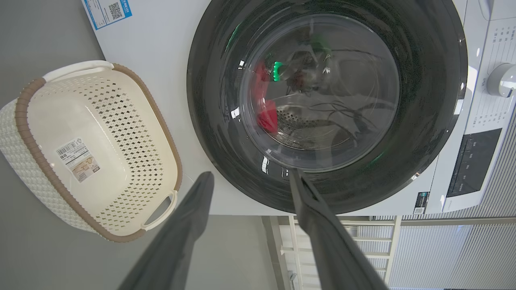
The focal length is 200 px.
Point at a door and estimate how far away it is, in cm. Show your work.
Position in the image: (423, 121)
Edge pixels: (189, 106), (454, 106)
Size in the image = 454 - 189 = 265 px
Physical size ≈ 43.4 cm
Depth = focal length · physical size / size in the image = 200 · 43.4 / 265 = 32.8 cm
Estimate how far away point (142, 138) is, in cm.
43.8
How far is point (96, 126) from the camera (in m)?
0.40
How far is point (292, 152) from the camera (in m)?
0.44
